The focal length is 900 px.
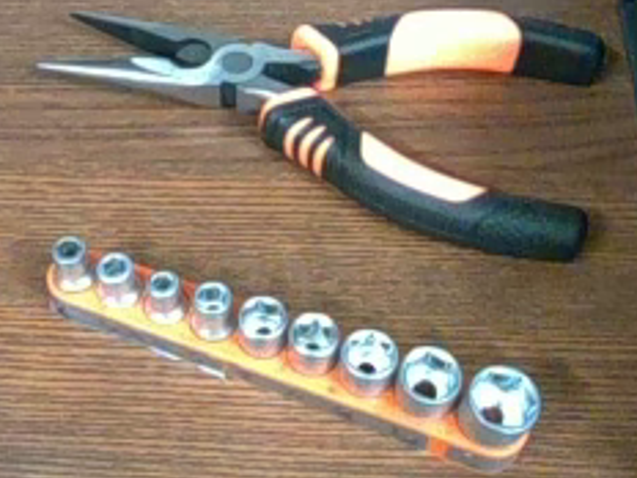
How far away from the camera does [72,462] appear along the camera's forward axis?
0.666ft

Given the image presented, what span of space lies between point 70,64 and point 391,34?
98 mm

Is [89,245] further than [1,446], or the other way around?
[89,245]

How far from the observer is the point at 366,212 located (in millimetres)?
250

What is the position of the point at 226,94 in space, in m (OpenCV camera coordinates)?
(-0.028, -0.042, 0.263)

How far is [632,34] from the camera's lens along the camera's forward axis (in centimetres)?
29.5

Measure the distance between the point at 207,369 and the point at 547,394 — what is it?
0.084 m

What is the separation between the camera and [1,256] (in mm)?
235

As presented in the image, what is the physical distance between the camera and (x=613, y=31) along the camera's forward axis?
0.298 meters

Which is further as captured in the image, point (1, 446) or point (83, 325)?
point (83, 325)

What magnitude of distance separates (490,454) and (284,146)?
0.102 metres

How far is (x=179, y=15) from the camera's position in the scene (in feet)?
0.963

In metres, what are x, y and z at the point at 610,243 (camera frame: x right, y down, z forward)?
(0.078, 0.001, 0.249)

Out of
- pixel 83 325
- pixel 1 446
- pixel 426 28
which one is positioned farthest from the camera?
pixel 426 28

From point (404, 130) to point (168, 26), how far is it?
0.281ft

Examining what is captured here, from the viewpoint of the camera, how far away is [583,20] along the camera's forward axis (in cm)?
30.1

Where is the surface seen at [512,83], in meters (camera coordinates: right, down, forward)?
(0.058, -0.047, 0.282)

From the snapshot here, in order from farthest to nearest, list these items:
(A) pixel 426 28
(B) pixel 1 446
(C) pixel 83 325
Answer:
1. (A) pixel 426 28
2. (C) pixel 83 325
3. (B) pixel 1 446

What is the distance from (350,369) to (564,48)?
0.423 ft

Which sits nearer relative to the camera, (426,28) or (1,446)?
(1,446)

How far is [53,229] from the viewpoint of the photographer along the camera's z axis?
24.2 cm

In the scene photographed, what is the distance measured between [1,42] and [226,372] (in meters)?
0.141

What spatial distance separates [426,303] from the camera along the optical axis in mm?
235
